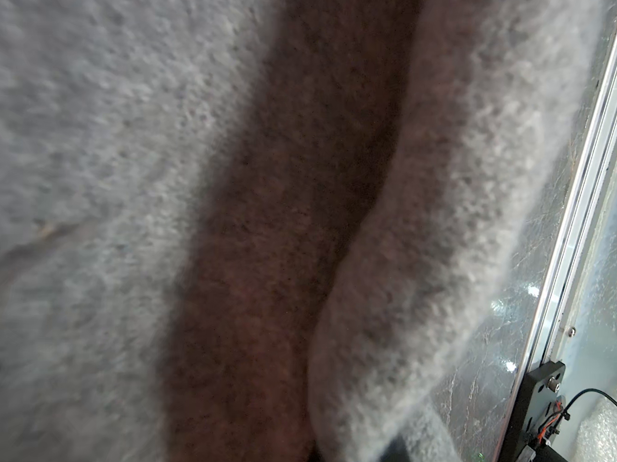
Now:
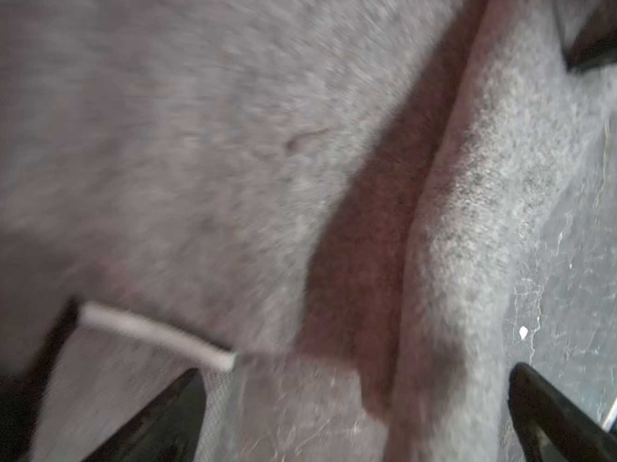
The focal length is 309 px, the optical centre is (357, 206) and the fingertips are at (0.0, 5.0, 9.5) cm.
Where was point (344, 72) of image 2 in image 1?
[61, 87]
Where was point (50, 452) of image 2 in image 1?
out of view
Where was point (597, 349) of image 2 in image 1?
[509, 319]
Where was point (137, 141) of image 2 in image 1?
out of view
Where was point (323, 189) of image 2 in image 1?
[111, 336]
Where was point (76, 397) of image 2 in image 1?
out of view
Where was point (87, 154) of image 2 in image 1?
out of view
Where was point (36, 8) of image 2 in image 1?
out of view
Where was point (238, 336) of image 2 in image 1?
out of view
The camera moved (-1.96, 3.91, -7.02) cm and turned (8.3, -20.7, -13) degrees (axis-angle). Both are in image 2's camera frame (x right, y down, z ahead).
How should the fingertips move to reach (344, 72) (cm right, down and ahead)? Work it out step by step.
In image 1: (61, 87)
Lens distortion: small
With the camera's turn undone = (61, 87) rotated by (-8.3, 20.7, 13) degrees = (252, 117)
Parallax in x = 252 - 344 = -92 px
Pixels from centre = 252 - 357 = -105 px
Depth = (focal length * move right - pixels from centre * move ahead) / parallax = (309 * (-1.96) - (-105) * (-7.02)) / (-92) = (-605.64 - 737.1) / (-92) = -1342.74 / (-92) = 14.6 cm
Right of the camera ≈ -0.6 cm
Down from the camera ≈ -5.9 cm
Offset = (right, down, depth) - fingertips = (-0.6, -5.9, 14.6) - (0.0, 5.0, 9.5) = (-0.6, -10.9, 5.1) cm
Would the fingertips close on that exact spot? no
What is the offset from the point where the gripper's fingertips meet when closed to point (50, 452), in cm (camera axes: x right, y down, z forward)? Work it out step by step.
In image 1: out of view, so can't triangulate
Depth ≈ 16.0 cm
Right of the camera ≈ -16.0 cm
Down from the camera ≈ 12.0 cm
Offset = (right, down, depth) - fingertips = (-16.0, 12.0, 16.0) - (0.0, 5.0, 9.5) = (-16.0, 7.0, 6.5) cm
Would the fingertips close on that exact spot? no
